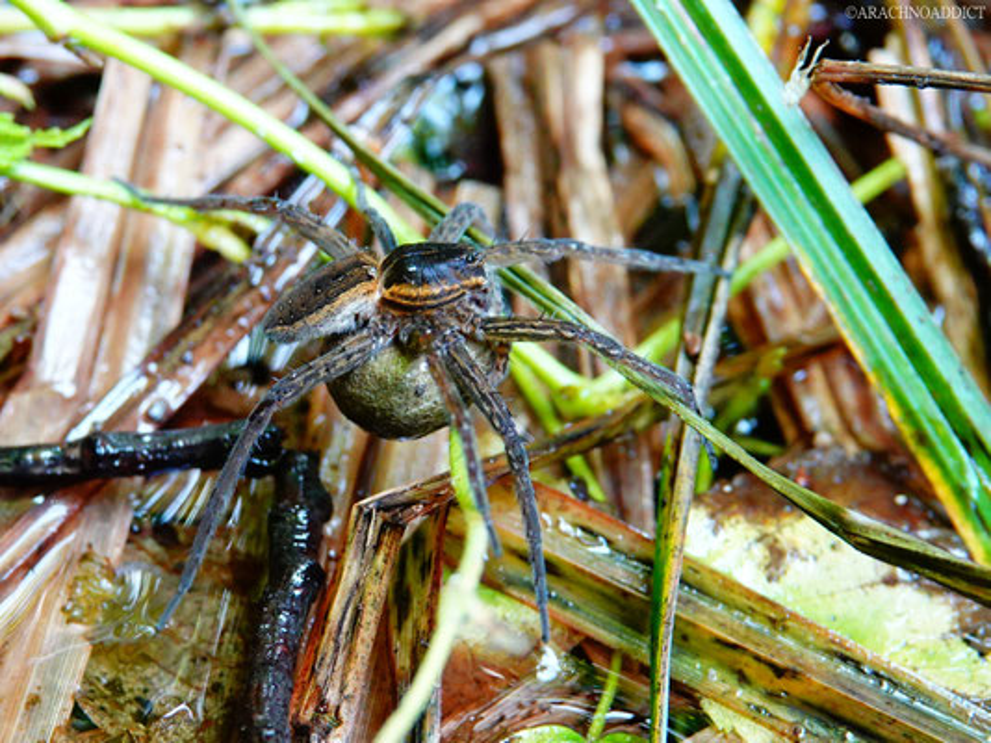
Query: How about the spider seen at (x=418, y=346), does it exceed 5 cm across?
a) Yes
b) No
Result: b)
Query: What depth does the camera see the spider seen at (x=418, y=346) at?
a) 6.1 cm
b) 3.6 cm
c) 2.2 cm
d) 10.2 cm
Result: d)
